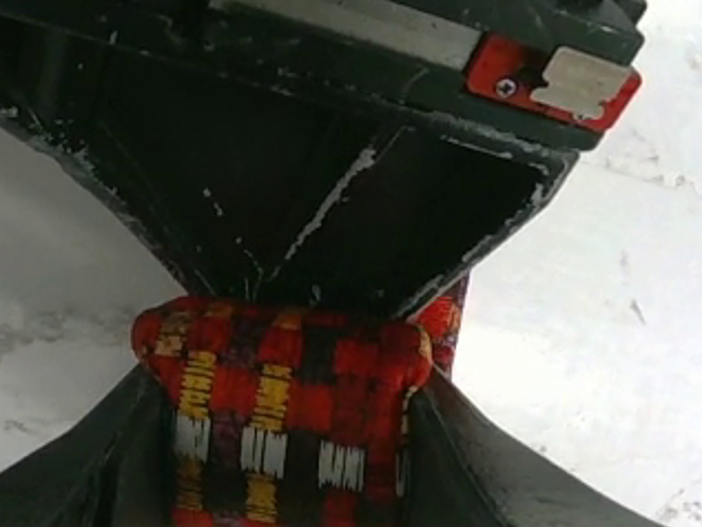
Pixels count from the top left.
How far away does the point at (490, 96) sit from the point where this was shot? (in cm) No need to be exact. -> 10 cm
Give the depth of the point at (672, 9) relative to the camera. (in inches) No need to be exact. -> 7 in
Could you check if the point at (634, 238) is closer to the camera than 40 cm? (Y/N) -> Y
